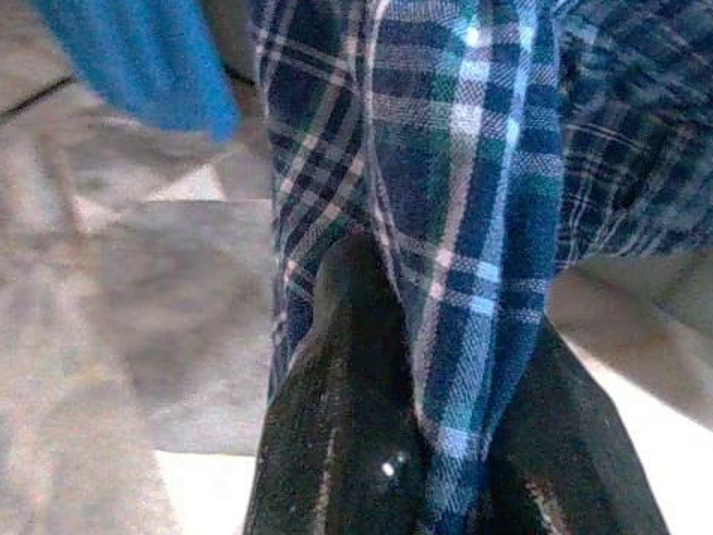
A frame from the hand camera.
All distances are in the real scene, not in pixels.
Prompt: Distance of the spot at pixel (273, 418) relative to the spot at pixel (77, 315)?
Response: Around 97.0 cm.

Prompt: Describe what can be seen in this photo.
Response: Two dark, shiny gripper fingers reach in from the bottom edge and pinch a piece of plaid fabric in blue, white and green. More plaid fabric hangs behind and to the right, and a bright blue piece of material is at the top left. A floor with grey, brown and white patterning is visible in the background.

Prompt: For the log: distance between the plaid cloth seen at (459, 221) and the spot at pixel (355, 403)?
Response: Around 2.1 cm.

Prompt: Tell me how far into the scene the spot at pixel (155, 174) sits, measured from the camera.
Response: Around 108.2 cm.

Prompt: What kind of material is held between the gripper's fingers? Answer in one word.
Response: Fabric

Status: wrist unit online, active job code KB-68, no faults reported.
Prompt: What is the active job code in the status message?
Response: KB-68

Prompt: The spot at pixel (134, 89) and the spot at pixel (298, 519): which one is nearer to the camera?
Response: The spot at pixel (298, 519).

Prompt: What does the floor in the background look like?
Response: It is a hard, tile-like floor patterned in grey, brown and white.

